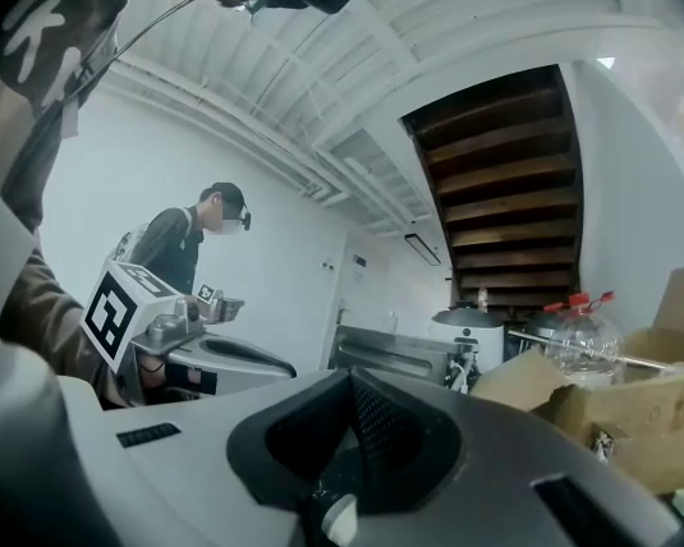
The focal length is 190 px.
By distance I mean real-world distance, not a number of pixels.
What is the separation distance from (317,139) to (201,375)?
1.871 m

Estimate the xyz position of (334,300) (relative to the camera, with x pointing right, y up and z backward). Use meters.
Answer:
(-0.102, -0.362, -2.518)

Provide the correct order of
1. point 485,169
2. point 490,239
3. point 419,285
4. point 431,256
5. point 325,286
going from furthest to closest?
point 419,285 → point 431,256 → point 325,286 → point 490,239 → point 485,169

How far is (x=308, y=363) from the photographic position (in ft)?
7.289

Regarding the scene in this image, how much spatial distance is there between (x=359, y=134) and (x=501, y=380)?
2063mm

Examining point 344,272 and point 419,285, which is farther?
point 419,285

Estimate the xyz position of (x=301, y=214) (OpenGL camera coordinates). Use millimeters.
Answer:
(-503, 727, -2285)

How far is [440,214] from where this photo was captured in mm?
1717

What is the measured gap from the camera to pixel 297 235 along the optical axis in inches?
88.30

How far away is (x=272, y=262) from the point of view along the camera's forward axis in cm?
204.8

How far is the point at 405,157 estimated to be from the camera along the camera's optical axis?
1.581 metres

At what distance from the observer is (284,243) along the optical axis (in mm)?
2142

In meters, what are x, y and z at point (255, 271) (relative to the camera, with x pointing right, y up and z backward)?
(-0.903, 0.020, -1.920)

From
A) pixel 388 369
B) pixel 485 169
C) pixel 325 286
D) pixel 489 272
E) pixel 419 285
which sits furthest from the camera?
pixel 419 285

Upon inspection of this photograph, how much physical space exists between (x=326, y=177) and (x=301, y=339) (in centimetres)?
184.4

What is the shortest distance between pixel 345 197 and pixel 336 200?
5.56 inches

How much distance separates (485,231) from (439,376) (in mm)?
1672

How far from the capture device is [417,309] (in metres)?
3.666

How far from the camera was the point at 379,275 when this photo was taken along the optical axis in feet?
10.073

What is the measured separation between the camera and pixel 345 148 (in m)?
1.833

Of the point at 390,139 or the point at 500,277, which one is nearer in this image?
the point at 390,139

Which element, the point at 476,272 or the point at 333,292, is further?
the point at 333,292

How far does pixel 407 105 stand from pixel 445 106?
0.388 m
